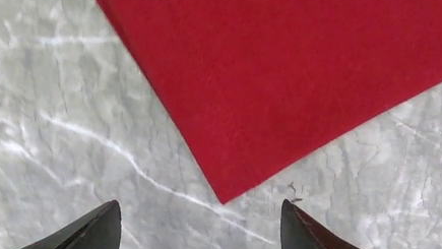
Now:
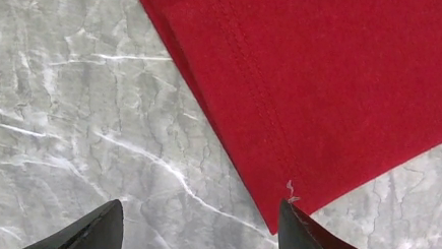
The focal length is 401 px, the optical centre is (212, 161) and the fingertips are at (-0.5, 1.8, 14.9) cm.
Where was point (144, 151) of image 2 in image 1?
[92, 133]
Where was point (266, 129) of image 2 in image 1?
[209, 96]
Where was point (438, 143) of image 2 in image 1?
[386, 109]
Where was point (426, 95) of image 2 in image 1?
[371, 57]
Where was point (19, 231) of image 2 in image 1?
out of view
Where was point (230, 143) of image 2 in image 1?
[175, 112]
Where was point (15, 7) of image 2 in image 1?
out of view
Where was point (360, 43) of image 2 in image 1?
[299, 4]
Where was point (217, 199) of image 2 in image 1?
[169, 179]
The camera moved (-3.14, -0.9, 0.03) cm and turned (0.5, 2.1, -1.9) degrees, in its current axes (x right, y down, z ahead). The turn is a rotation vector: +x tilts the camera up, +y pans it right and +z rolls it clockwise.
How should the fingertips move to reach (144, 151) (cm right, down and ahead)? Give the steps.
Same point in image 1: (92, 133)
Lens distortion: small
With the camera's turn undone = (92, 133) rotated by (-0.5, -2.1, 1.9) degrees = (77, 132)
Parallax in x = 77 - 144 = -67 px
Pixels from centre = 77 - 212 = -135 px
Depth = (focal length * move right - pixels from centre * move ahead) / parallax = (401 * (-3.14) - (-135) * 0.03) / (-67) = (-1259.14 - (-4.05)) / (-67) = -1255.09 / (-67) = 18.7 cm
Right of the camera = (x - centre x) * depth / focal length = (144 - 212) * 18.7 / 401 = -3.2 cm
Down from the camera = (y - centre y) * depth / focal length = (151 - 161) * 18.7 / 401 = -0.5 cm
From the fingertips = (right, down, depth) - fingertips = (-3.2, -0.5, 18.7) - (-0.5, 1.8, 14.9) = (-2.7, -2.3, 3.8) cm
Between the fingers? no
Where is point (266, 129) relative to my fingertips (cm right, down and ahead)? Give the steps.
Same point in image 1: (209, 96)
Lens distortion: small
With the camera's turn undone = (209, 96) rotated by (-0.5, -2.1, 1.9) degrees = (196, 99)
Parallax in x = 196 - 266 = -70 px
Pixels from centre = 196 - 212 = -16 px
Depth = (focal length * move right - pixels from centre * move ahead) / parallax = (401 * (-3.14) - (-16) * 0.03) / (-70) = (-1259.14 - (-0.48)) / (-70) = -1258.66 / (-70) = 18.0 cm
Right of the camera = (x - centre x) * depth / focal length = (266 - 212) * 18.0 / 401 = 2.4 cm
Down from the camera = (y - centre y) * depth / focal length = (129 - 161) * 18.0 / 401 = -1.4 cm
From the fingertips = (right, down, depth) - fingertips = (2.4, -1.4, 18.0) - (-0.5, 1.8, 14.9) = (2.9, -3.2, 3.1) cm
Between the fingers? no
